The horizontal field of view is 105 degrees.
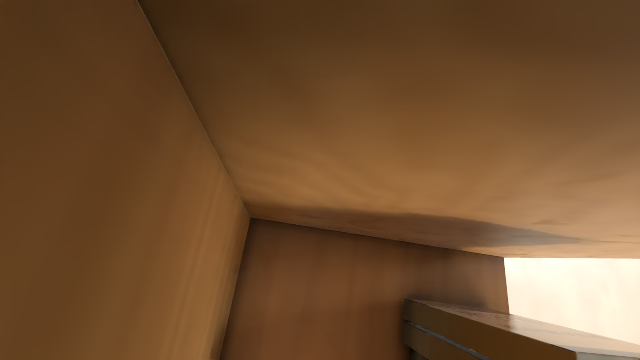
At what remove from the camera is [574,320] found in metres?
0.813

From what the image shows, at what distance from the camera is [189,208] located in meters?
0.086

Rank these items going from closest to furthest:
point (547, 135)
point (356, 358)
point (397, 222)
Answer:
1. point (547, 135)
2. point (397, 222)
3. point (356, 358)

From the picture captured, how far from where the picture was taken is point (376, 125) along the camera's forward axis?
0.072m

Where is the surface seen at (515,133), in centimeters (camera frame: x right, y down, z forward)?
(5.3, -1.3, 6.7)

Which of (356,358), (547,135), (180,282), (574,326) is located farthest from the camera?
(574,326)

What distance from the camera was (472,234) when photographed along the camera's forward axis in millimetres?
212

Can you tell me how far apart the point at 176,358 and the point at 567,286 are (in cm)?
121.2

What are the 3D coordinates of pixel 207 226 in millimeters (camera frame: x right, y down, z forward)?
(-51, 21, 112)

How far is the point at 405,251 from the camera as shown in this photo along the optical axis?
31.1cm

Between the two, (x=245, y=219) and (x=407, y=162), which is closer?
(x=407, y=162)

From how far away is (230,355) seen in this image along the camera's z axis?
0.803ft

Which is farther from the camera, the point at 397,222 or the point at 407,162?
the point at 397,222

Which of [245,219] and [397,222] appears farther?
[245,219]

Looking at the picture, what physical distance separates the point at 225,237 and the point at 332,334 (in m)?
0.186

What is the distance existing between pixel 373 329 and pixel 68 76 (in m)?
0.319

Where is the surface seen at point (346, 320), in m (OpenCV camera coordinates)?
(0.030, 0.157, 0.274)

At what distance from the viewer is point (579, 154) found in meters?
0.073

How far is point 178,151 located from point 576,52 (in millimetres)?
89

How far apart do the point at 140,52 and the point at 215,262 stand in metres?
0.124

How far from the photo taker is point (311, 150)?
9.4cm

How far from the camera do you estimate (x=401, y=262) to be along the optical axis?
0.306 meters

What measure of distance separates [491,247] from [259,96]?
0.994ft
